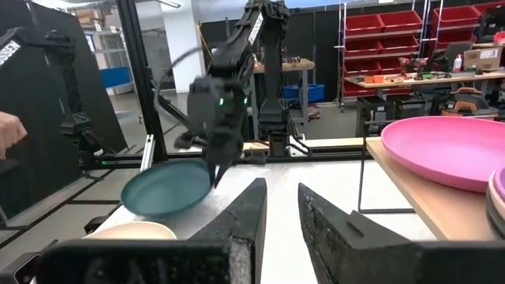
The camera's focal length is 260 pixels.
right of the claw: the magenta plate at column 447, row 147? (yes/no) -> Yes.
Along the gripper's forward direction, how far do the fingertips have left to the magenta plate at column 447, row 147? No need to be exact. -> ~24 cm.
